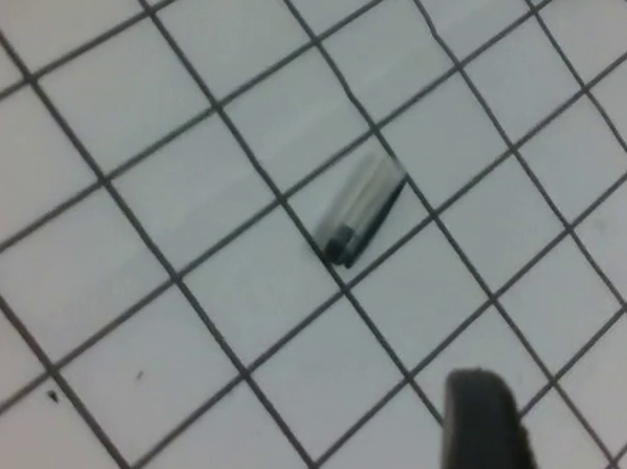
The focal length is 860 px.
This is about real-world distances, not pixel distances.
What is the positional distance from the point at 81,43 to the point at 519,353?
22.5 cm

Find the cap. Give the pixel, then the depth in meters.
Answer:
(361, 216), 0.359 meters

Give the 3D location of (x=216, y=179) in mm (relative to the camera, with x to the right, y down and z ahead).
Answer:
(-39, -22, 342)

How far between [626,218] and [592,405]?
93 mm

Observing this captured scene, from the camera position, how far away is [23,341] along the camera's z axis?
1.008ft

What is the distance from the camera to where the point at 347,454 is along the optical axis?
1.115 feet

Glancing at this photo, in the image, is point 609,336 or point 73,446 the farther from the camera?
point 609,336

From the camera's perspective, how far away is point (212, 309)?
33.2cm

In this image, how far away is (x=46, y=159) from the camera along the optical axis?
12.65 inches

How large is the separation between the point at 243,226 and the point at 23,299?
0.087 m

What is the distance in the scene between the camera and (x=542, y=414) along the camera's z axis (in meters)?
0.377

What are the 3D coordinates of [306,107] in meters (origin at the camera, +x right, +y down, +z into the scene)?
(-0.003, -0.054, 0.362)

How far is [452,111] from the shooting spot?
0.391m

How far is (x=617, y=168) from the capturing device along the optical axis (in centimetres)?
41.9

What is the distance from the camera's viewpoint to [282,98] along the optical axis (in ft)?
1.177

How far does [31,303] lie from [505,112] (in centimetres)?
22.7

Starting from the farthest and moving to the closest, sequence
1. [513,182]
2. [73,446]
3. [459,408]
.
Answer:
[513,182] > [73,446] > [459,408]

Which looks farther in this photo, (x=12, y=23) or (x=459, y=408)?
(x=12, y=23)
